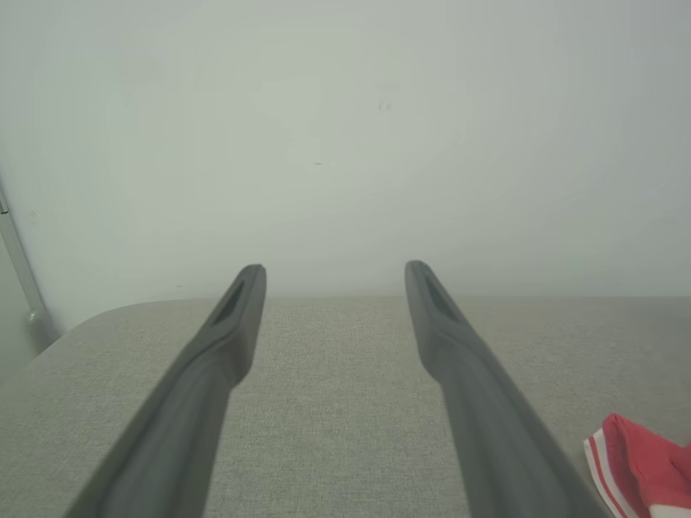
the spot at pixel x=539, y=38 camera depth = 507 mm
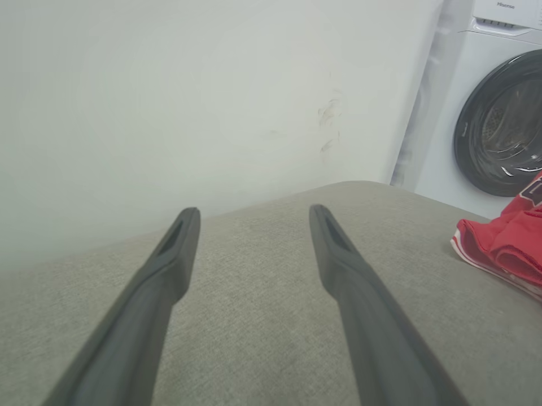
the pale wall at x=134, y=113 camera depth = 395 mm
